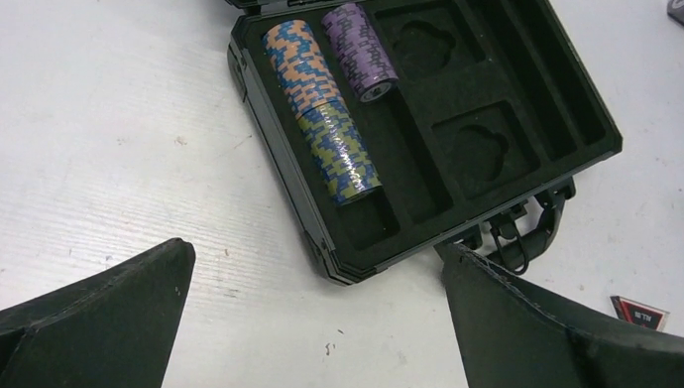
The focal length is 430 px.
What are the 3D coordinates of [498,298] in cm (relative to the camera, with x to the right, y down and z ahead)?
(3.6, 2.4, 9.9)

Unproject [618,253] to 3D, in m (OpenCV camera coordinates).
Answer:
(0.292, 0.063, 0.457)

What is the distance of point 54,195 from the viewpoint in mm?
282

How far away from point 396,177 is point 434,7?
17.7 cm

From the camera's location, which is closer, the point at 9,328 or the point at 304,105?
the point at 9,328

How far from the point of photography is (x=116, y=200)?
295mm

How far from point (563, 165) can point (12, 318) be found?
406mm

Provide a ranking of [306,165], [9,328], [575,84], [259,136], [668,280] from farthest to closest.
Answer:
1. [668,280]
2. [575,84]
3. [259,136]
4. [306,165]
5. [9,328]

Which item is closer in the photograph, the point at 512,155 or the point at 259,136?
the point at 259,136

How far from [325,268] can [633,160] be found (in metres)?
0.420

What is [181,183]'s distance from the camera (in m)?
0.315

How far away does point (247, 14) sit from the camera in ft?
1.072

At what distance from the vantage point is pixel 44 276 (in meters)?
0.267

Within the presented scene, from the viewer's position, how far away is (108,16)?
1.081 feet

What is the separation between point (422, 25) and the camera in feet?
1.302

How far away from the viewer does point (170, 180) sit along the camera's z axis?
312 mm

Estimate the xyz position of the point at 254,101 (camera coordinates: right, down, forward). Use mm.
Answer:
(-66, -69, 321)

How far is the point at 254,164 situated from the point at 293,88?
72 mm

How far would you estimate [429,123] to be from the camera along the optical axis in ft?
1.134

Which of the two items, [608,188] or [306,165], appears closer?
[306,165]

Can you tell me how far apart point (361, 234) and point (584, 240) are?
10.71 inches

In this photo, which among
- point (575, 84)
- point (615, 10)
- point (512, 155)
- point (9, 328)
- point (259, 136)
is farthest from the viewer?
point (615, 10)

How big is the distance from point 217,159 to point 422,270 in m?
0.192
